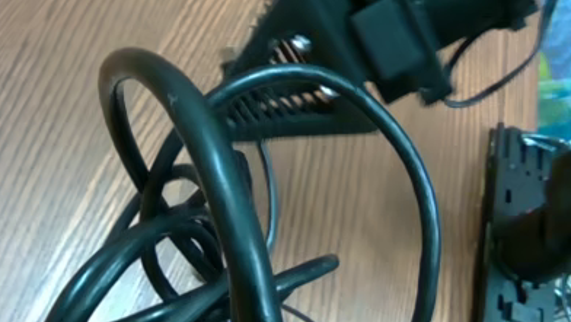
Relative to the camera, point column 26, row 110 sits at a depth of 42.5 cm.
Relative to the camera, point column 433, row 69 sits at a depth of 17.6 cm.
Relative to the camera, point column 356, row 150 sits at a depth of 48.6 cm.
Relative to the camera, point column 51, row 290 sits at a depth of 36.1 cm.
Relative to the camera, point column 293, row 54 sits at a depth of 19.1 cm.
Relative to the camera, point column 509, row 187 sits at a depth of 48.0 cm.
